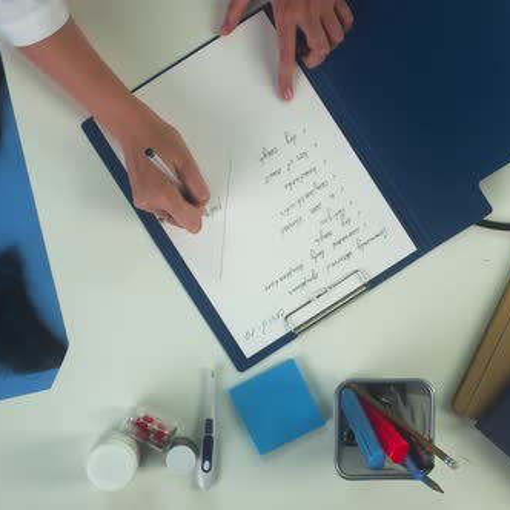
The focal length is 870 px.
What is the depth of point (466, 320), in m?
0.902
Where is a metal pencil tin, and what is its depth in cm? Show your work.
Position in the image: (418, 420)
Edge pixels: (340, 475), (427, 381)
Span in pixels = sqrt((427 - 340)^2 + (475 - 381)^2) = 128 px
Real span: about 12.1 cm
Depth = focal length * real span / span in pixels = 870 * 12.1 / 128 = 82.2 cm
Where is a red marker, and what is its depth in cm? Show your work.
Position in the image: (387, 435)
Edge pixels: (361, 400), (403, 460)
Span in pixels = sqrt((403 - 361)^2 + (460 - 400)^2) = 73 px
Real span: about 6.6 cm
Depth = focal length * real span / span in pixels = 870 * 6.6 / 73 = 78.7 cm
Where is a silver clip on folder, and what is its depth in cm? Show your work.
Position in the image: (327, 301)
Edge pixels: (288, 327), (364, 277)
Span in pixels = sqrt((364 - 288)^2 + (327 - 277)^2) = 91 px
Real span: about 9.4 cm
Depth = focal length * real span / span in pixels = 870 * 9.4 / 91 = 89.9 cm
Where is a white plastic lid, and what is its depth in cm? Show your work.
Position in the image: (112, 464)
Edge pixels: (96, 486), (128, 443)
Span in pixels = sqrt((128 - 96)^2 + (486 - 443)^2) = 54 px
Real span: about 5.2 cm
Depth = focal length * real span / span in pixels = 870 * 5.2 / 54 = 83.8 cm
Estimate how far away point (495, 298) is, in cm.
90.3
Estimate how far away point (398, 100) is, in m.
0.891
